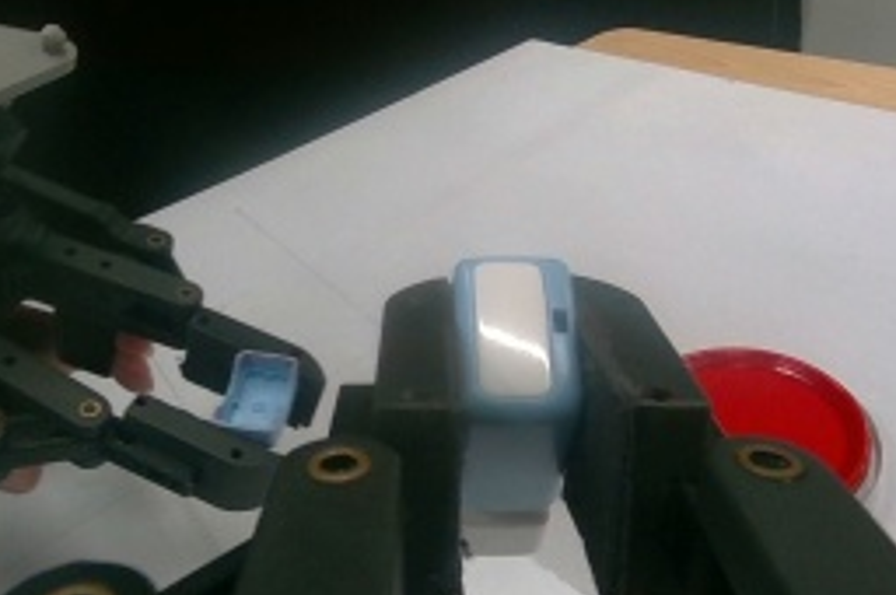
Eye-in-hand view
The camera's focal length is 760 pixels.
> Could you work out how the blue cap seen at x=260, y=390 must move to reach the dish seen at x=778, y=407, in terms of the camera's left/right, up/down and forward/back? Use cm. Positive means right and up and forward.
[+15.6, -1.2, +5.3]
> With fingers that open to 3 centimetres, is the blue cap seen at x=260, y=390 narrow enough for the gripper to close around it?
yes
